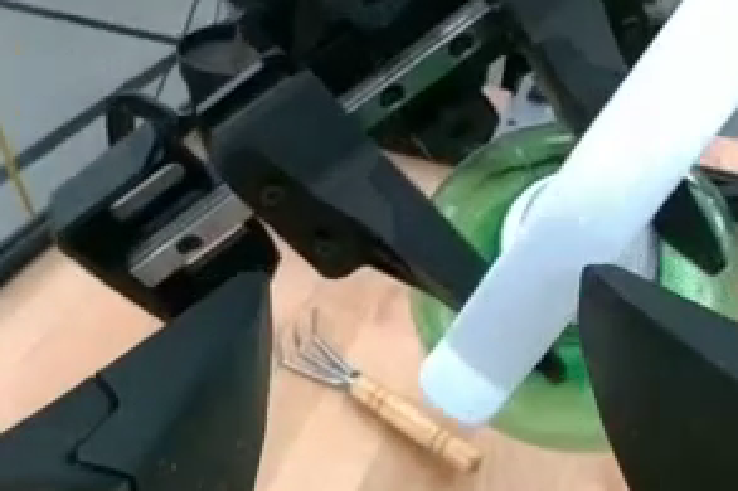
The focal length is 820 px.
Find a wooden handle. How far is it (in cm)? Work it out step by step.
Position in the image: (391, 406)
Edge pixels: (352, 380), (478, 467)
Apparent size = √((478 - 352)² + (467 - 380)²) = 153 px
Physical size ≈ 9.6 cm
Depth = focal length · physical size / apparent size = 820 · 9.6 / 153 = 51.5 cm
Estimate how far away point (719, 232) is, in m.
0.144
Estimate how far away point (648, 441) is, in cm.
8.8
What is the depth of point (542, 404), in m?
0.148
